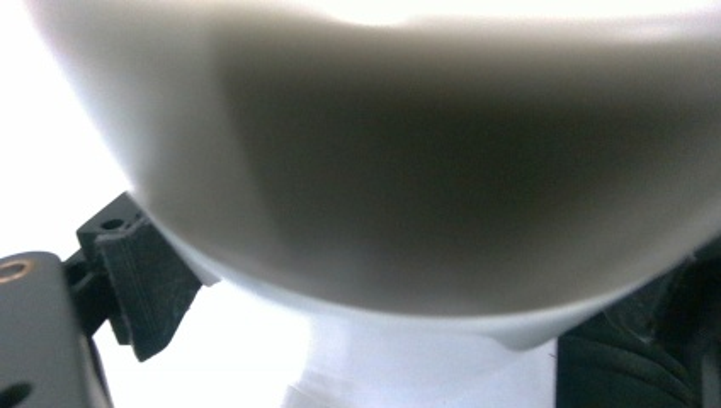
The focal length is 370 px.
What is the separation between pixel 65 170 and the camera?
0.204 meters

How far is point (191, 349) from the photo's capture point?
160 millimetres

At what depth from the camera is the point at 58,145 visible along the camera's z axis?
213 mm

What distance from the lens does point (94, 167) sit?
0.207 m

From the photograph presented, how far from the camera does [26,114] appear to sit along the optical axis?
0.222m

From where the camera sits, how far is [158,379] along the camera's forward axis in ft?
0.497

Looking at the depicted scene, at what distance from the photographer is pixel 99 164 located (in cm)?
20.8

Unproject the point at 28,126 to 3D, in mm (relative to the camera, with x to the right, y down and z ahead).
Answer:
(-198, -46, 218)

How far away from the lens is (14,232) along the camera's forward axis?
18.1 centimetres

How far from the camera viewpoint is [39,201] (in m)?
0.192

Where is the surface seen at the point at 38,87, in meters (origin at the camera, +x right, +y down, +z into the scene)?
(-0.207, -0.075, 0.235)
